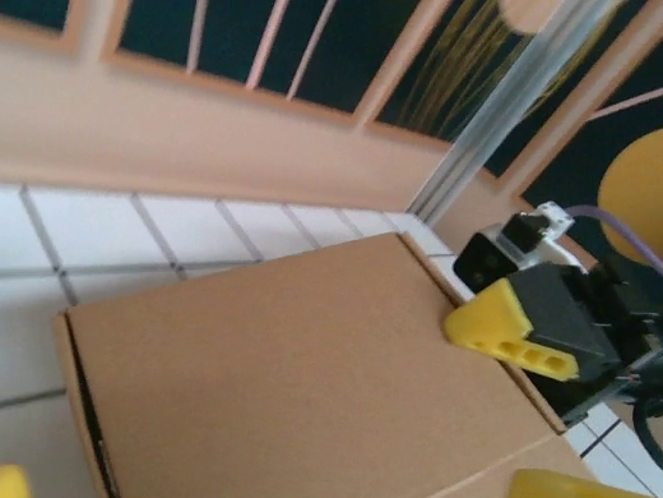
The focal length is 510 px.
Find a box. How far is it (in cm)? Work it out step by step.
Position in the image: (300, 409)
Edges: (100, 497), (529, 400)
Apparent size = sqrt((529 - 100)^2 + (497 - 400)^2) = 440 px
True size ≈ 19.9 cm
Distance from the camera = focal length * true size / apparent size = 510 * 19.9 / 440 = 23.1 cm
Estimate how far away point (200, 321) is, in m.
0.25
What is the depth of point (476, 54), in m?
0.65
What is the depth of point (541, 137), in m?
0.72
